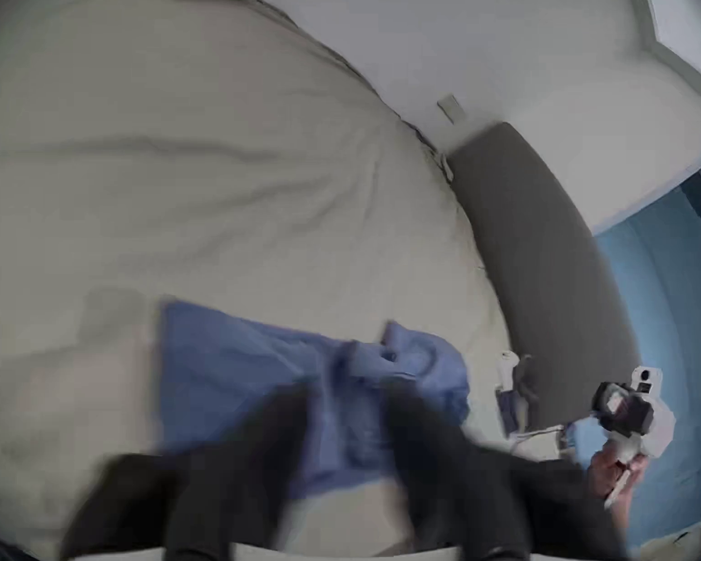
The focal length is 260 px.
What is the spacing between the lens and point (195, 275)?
0.190 metres

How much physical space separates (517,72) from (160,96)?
5.132 ft

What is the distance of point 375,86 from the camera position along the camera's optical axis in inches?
40.55

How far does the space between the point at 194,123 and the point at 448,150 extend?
1.525 m

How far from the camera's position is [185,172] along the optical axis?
205mm

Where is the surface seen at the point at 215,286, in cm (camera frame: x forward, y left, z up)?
(20.3, 11.5, -0.6)

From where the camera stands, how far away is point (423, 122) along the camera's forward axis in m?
1.215

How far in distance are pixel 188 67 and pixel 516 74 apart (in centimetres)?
150.7

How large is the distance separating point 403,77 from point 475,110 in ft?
1.503

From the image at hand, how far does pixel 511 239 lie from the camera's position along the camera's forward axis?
3.209 ft

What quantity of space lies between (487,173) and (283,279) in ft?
4.281

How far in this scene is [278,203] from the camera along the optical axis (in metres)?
0.302

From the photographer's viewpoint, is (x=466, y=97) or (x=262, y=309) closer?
(x=262, y=309)

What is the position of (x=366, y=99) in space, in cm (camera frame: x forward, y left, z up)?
(93.7, -7.0, 78.1)

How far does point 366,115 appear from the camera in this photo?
813mm

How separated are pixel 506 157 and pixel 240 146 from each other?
134.6cm

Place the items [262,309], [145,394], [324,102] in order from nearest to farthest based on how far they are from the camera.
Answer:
1. [145,394]
2. [262,309]
3. [324,102]

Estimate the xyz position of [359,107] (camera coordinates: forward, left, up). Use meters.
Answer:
(0.792, -0.032, 0.619)

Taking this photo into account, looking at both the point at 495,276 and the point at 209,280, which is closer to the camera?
the point at 209,280

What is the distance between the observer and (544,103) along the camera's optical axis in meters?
0.989

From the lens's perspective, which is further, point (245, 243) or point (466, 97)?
point (466, 97)

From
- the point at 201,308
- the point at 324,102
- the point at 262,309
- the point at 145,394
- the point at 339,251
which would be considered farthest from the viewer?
the point at 324,102

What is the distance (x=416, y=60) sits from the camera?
35.24 inches
